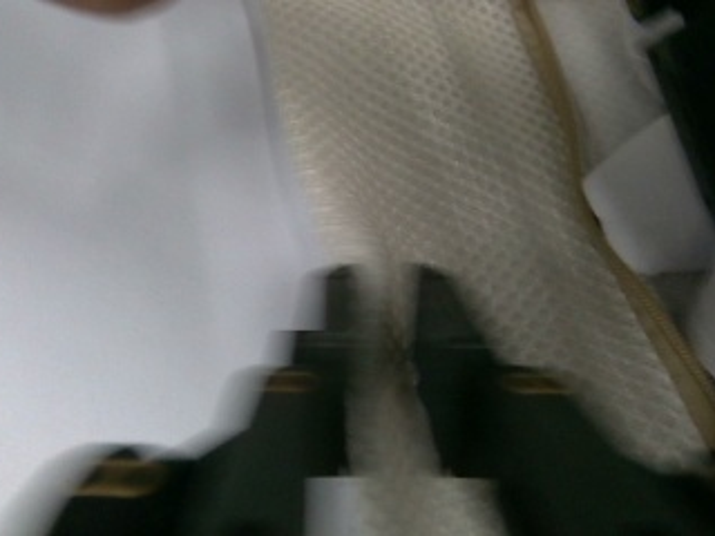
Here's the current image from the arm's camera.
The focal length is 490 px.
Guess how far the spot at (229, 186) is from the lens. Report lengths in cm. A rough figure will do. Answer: 12 cm
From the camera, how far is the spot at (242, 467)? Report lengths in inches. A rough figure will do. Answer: 2 in
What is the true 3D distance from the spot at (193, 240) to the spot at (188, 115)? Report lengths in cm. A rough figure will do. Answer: 4 cm
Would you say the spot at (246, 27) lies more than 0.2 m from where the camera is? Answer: No
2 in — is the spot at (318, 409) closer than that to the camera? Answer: No
